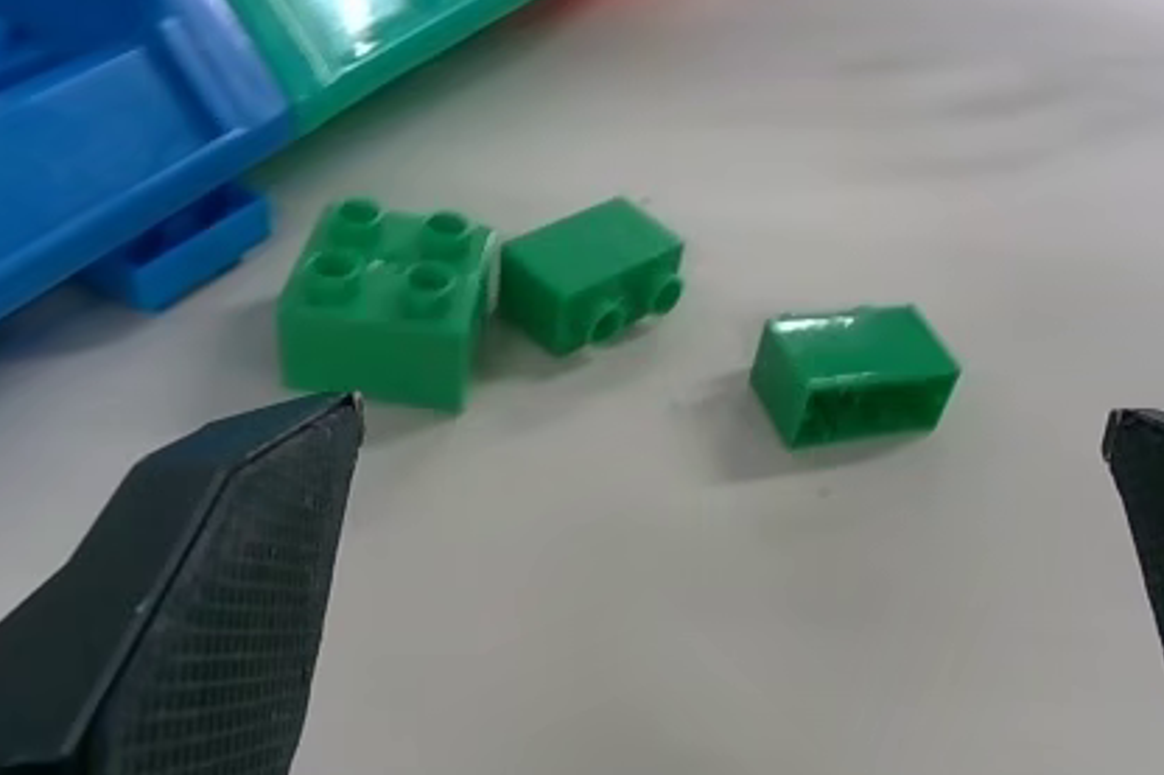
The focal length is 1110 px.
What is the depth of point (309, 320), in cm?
17.9
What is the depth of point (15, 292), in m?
0.159
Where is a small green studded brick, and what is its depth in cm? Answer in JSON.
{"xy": [387, 292], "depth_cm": 18.4}
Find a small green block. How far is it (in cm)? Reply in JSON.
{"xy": [866, 370], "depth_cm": 18.9}
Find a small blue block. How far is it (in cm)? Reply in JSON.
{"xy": [183, 253], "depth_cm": 19.3}
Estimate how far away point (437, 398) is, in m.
0.188
